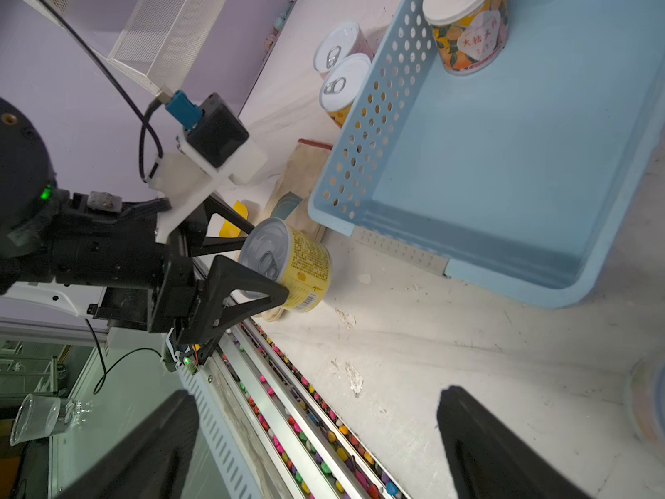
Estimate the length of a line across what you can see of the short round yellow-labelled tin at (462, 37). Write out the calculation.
Physical span ≈ 7.5 cm
Opposite edges: (434, 37), (507, 37)
Apparent span = 507 - 434 = 73 px
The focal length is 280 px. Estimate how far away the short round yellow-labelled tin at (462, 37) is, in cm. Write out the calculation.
Depth = focal length · physical span / apparent span = 280 · 7.5 / 73 = 28.8 cm
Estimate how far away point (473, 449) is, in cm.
7.8
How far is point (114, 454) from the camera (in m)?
0.065
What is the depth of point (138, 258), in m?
0.188
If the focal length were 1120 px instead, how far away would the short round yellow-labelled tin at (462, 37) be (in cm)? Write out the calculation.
Depth = focal length · physical span / apparent span = 1120 · 7.5 / 73 = 115.1 cm
